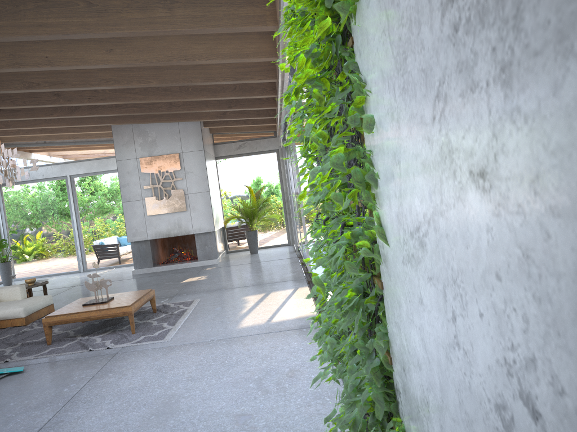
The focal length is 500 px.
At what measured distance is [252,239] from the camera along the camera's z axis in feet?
41.8

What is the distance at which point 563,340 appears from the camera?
18.7 inches

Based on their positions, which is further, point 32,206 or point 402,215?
point 32,206

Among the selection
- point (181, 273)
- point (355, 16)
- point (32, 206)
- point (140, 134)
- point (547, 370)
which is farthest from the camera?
point (32, 206)

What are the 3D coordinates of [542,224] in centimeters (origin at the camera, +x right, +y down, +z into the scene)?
(25, 1, 49)

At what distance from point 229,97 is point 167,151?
11.4 feet

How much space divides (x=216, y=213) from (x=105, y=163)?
369cm

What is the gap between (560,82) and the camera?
0.43 m

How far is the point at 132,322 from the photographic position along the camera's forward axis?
5842mm

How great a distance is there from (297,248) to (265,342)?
7.16 meters

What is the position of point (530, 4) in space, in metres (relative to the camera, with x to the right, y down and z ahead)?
(0.22, -0.19, 0.46)

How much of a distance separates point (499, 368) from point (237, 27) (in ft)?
16.5

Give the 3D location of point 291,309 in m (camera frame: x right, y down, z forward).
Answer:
(0.03, 1.15, 6.13)

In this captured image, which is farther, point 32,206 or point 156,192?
point 32,206

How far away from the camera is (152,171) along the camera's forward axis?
11546mm

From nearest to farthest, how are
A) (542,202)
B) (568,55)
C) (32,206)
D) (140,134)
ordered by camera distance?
(568,55)
(542,202)
(140,134)
(32,206)

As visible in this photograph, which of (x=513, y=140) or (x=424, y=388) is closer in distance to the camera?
(x=513, y=140)

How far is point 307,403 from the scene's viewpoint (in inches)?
132

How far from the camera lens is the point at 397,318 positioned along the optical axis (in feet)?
3.94

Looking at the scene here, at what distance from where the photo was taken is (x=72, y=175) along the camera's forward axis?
1363 cm

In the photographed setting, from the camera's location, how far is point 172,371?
14.3 feet

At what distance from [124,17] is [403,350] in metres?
4.95

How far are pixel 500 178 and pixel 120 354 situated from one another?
515 cm
